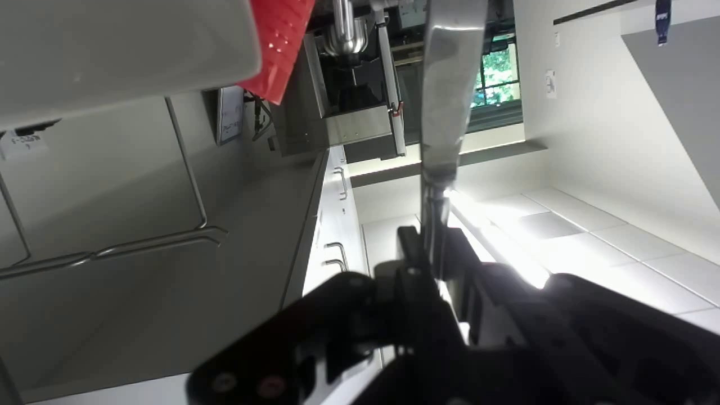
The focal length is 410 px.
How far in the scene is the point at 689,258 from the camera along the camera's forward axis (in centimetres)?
287.6

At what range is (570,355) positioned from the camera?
0.084 meters

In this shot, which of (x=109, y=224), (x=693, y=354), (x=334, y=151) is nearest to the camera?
(x=693, y=354)

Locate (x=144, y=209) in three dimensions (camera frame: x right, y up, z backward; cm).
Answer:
(-41.6, -0.9, -79.9)

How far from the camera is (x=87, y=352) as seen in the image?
1.682 ft

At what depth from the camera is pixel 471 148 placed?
16.643 feet

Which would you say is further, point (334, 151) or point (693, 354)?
point (334, 151)

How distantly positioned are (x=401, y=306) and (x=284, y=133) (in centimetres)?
153.1

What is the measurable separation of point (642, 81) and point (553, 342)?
3883mm

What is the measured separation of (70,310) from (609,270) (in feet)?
10.526

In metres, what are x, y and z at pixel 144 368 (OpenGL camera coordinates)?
(-0.199, -0.152, -0.383)

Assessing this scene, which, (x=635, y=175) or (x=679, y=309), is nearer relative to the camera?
(x=679, y=309)

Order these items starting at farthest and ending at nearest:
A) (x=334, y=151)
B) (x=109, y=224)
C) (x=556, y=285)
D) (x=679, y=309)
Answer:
1. (x=679, y=309)
2. (x=334, y=151)
3. (x=109, y=224)
4. (x=556, y=285)

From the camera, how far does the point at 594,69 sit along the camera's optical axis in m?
3.668

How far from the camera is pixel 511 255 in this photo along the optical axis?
3118 millimetres

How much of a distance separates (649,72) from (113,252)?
383.1cm

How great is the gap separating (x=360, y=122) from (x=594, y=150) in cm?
318.0

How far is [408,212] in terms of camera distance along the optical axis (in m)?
4.716

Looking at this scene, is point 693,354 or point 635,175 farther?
point 635,175

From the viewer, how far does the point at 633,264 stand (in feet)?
9.628

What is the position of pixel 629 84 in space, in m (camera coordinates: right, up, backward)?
(2.150, 0.960, -3.304)

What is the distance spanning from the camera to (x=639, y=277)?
2.777 meters

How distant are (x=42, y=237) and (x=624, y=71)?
394.3cm
